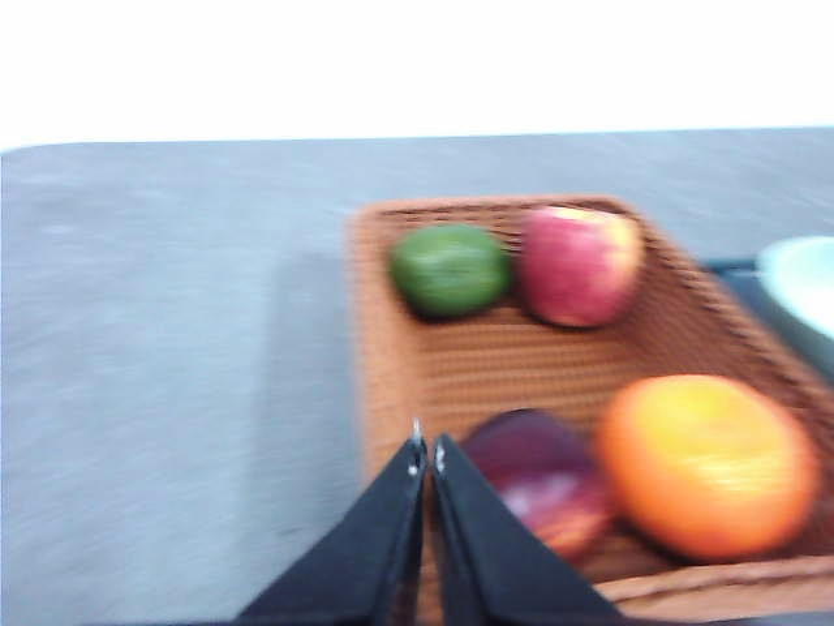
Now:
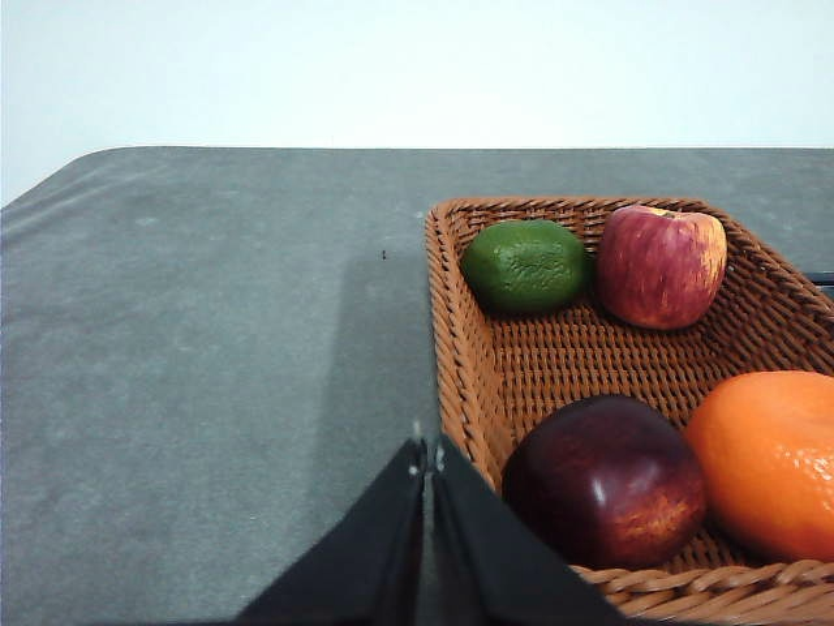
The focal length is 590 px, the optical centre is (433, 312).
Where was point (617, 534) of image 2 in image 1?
hidden
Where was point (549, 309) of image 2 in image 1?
[474, 310]
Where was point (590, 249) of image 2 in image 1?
[513, 248]
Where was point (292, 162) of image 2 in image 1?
[213, 155]
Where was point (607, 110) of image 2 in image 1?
[530, 95]
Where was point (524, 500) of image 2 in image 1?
hidden
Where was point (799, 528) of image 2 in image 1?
[693, 525]
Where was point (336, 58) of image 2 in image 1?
[253, 45]
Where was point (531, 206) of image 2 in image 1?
[454, 208]
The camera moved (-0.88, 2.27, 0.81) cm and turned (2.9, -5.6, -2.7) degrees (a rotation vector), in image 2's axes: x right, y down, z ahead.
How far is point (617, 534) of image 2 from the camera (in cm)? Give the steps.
Match in image 1: hidden, so can't triangulate
Depth ≈ 18.7 cm
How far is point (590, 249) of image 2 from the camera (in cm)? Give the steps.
Match in image 1: (513, 248)
Lens distortion: small
Corrected for the turn = (513, 248) rotated by (-2.9, 5.6, 2.7) degrees = (575, 282)
Parallax in y = 282 - 249 = 33 px
Pixels from centre = 282 - 312 = -30 px
Depth = (focal length * move down - pixels from centre * move ahead) / parallax = (590 * 2.27 - (-30) * 0.81) / 33 = (1339.3 - (-24.3)) / 33 = 1363.6 / 33 = 41.3 cm
